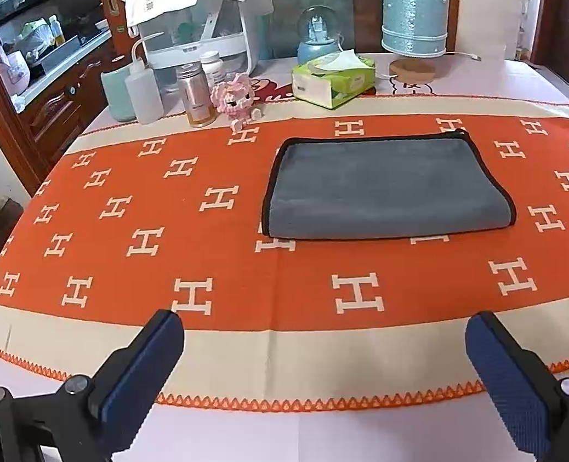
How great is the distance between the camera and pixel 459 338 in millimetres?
274

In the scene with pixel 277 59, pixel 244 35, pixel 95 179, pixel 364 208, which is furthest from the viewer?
pixel 277 59

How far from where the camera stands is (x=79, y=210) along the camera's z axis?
48.4 centimetres

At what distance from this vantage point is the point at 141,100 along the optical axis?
601 millimetres

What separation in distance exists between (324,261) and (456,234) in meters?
0.15

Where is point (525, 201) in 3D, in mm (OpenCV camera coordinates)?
(319, -37, 364)

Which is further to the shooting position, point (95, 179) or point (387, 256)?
point (95, 179)

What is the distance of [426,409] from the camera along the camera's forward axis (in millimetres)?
239

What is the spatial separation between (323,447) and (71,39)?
81.64 inches

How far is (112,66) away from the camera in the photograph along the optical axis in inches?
23.28

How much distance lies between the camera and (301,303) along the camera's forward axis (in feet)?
1.08

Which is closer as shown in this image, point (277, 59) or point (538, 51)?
point (277, 59)

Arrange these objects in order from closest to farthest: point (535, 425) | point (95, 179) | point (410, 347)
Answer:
point (535, 425) → point (410, 347) → point (95, 179)

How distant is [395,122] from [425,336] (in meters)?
0.36

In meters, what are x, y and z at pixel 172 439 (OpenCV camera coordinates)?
(-0.106, 0.188, 0.252)

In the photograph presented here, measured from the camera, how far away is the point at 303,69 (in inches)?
21.75

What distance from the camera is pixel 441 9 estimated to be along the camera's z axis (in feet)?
1.57

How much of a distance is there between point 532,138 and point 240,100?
508 mm

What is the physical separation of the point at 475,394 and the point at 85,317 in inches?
16.69

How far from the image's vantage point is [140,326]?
13.14 inches

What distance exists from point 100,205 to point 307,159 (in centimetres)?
33.3

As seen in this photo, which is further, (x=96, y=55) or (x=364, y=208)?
(x=96, y=55)

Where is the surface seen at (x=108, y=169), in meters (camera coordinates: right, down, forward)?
(-0.322, -0.108, 0.549)
